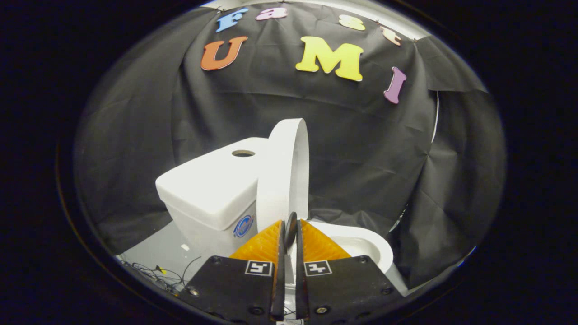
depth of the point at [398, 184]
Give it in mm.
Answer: 883 mm
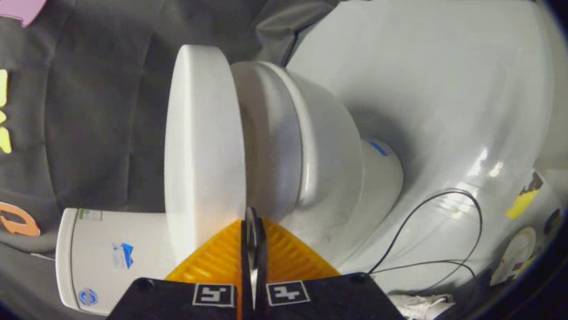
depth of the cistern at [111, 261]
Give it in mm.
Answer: 329 mm
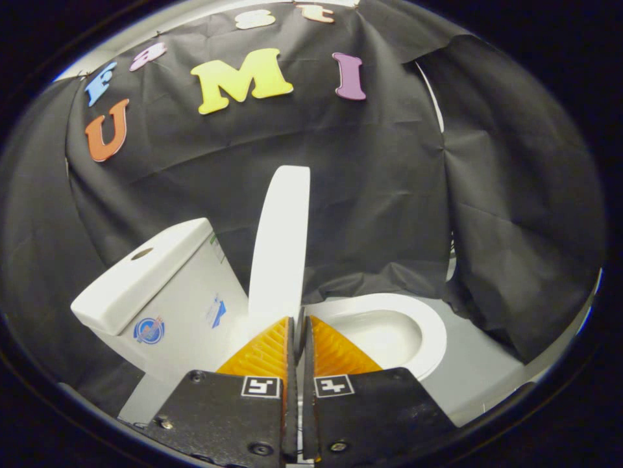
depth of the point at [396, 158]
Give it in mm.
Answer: 856 mm
